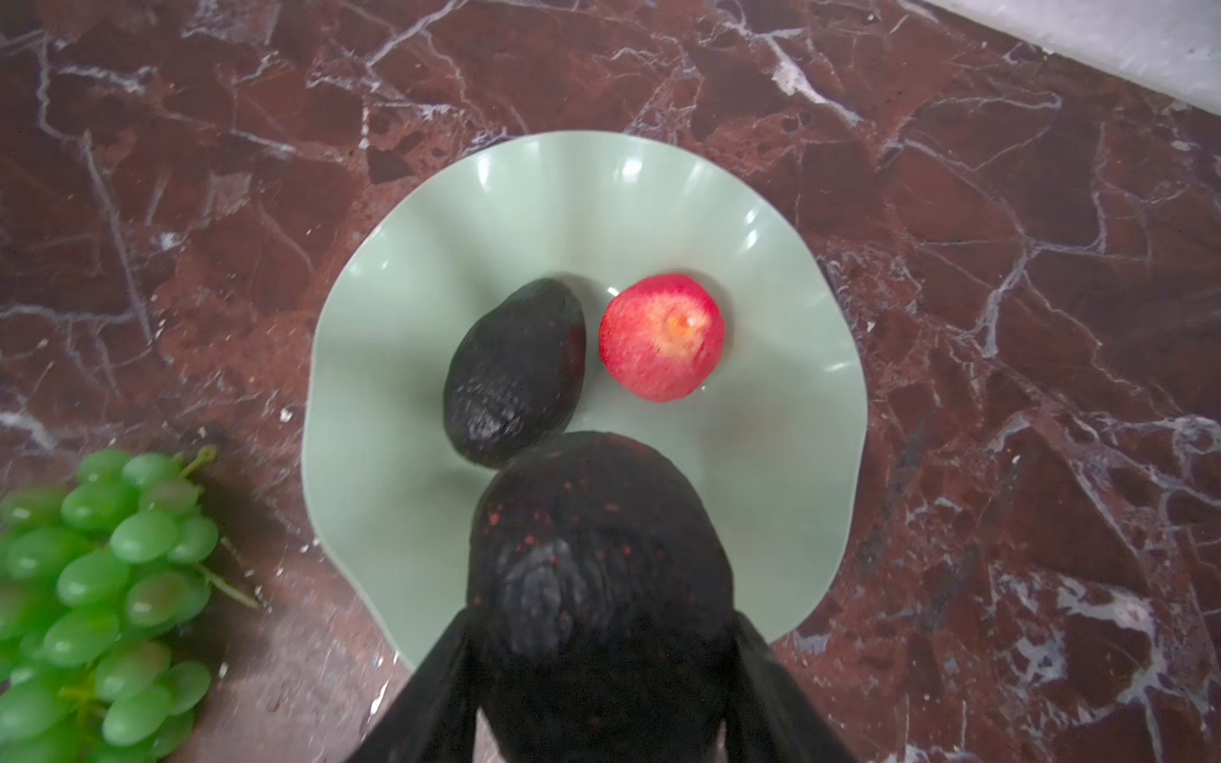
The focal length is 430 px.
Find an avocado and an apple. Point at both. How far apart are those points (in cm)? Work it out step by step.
Avocado: at (595, 561), depth: about 7.6 cm
Apple: at (663, 337), depth: about 18.8 cm
Difference in the image plane: about 5.6 cm
Depth difference = 18.8 - 7.6 = 11.2 cm
Straight-line distance = sqrt(difference in the image plane^2 + depth difference^2) = sqrt(5.6^2 + 11.2^2) = 12.5 cm
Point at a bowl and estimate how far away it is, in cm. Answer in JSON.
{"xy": [528, 172], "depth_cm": 19.9}
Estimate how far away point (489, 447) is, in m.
0.181
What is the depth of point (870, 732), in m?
0.208
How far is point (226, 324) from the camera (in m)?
0.238
